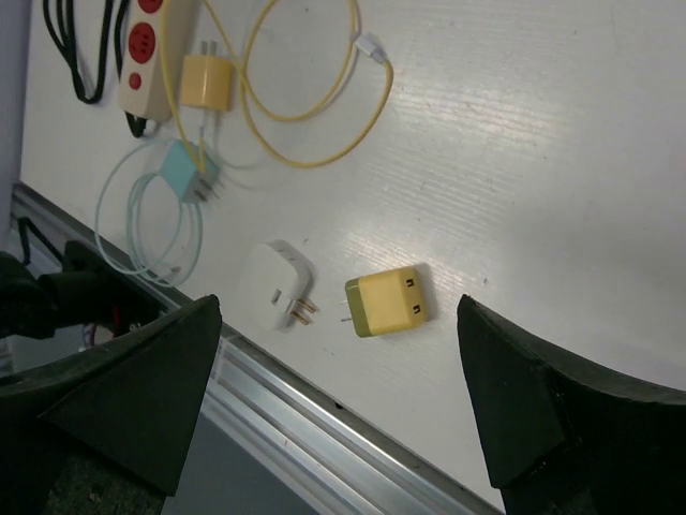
Suppose the white plug at (277,281) is rotated so it points at the yellow plug at (390,303). Does it then point left or right in the camera's view?
Right.
In this photo, which edge of the white plug at (277,281) faces toward the yellow plug at (390,303): left or right?
Right.
